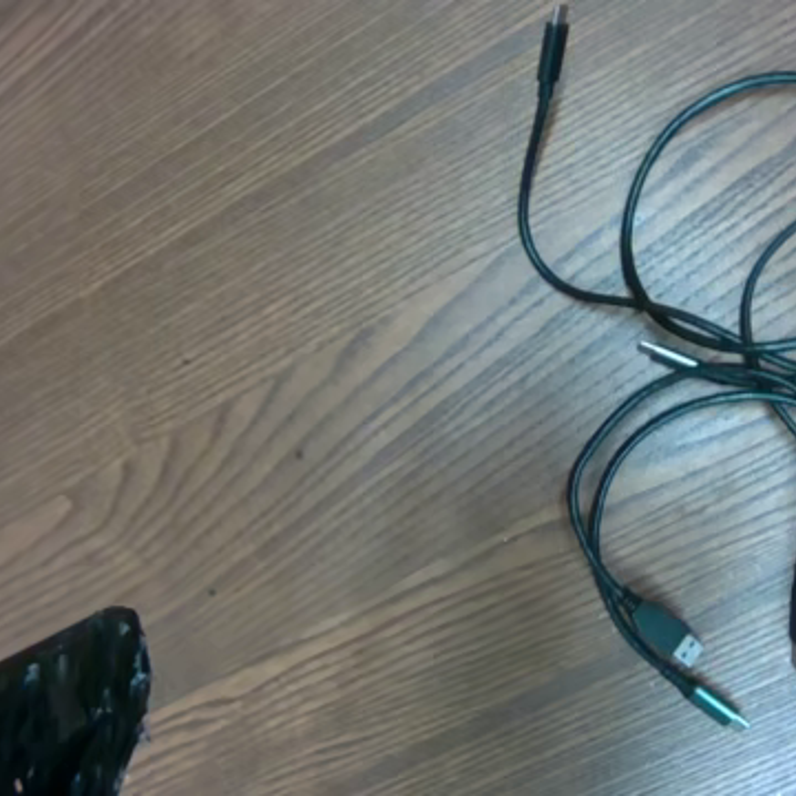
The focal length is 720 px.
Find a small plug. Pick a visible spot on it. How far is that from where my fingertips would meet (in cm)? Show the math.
Where the fingertips would meet: at (499, 653), depth ≈ 9.5 cm
Small plug: at (664, 631), depth ≈ 32.7 cm
Forward = object depth − fingertip depth = 32.7 − 9.5 = 23.2 cm
Right of the fingertips ≈ 7.3 cm
Down from the fingertips ≈ 7.2 cm
Distance = √(forward² + right² + down²) = √(23.2² + 7.3² + 7.2²) = 25.4 cm
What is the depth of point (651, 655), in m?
0.330
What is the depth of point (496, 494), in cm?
34.6
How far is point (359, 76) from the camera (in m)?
0.362
